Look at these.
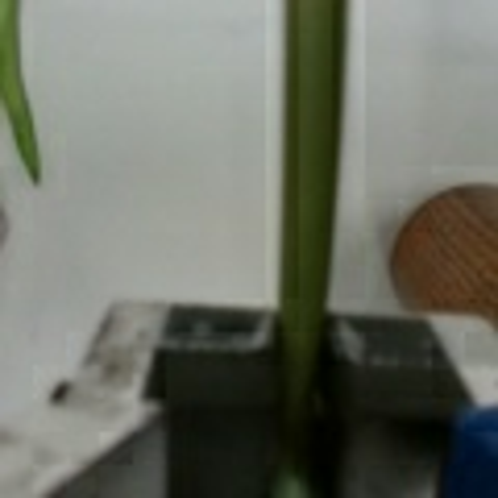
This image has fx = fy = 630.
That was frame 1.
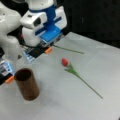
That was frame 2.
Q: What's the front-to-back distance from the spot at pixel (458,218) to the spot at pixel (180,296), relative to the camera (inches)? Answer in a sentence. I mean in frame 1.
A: Relative to the spot at pixel (458,218), the spot at pixel (180,296) is further back by 2.1 in.
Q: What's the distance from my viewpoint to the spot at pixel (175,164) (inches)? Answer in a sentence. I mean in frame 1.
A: The estimated depth of the spot at pixel (175,164) from the camera is 13.1 in.
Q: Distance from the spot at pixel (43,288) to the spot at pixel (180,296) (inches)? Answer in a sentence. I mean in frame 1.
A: The Euclidean distance from the spot at pixel (180,296) to the spot at pixel (43,288) measures 3.0 in.
